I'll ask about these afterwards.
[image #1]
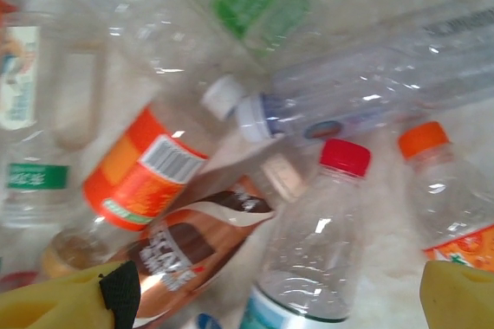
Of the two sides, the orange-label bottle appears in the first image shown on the left.
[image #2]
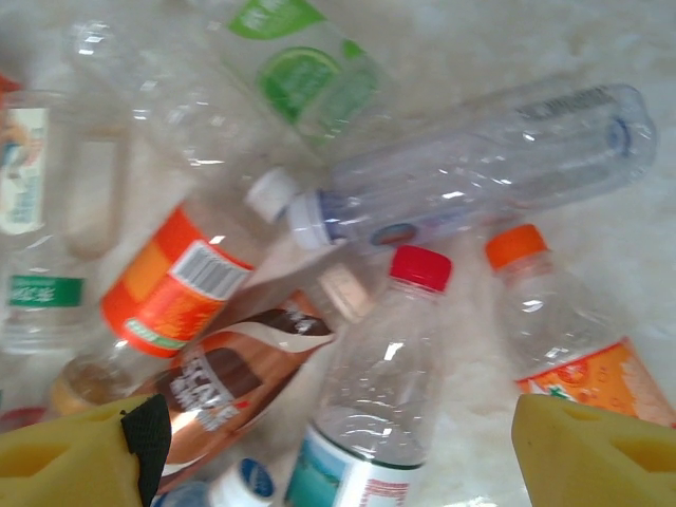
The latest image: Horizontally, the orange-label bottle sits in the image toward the left.
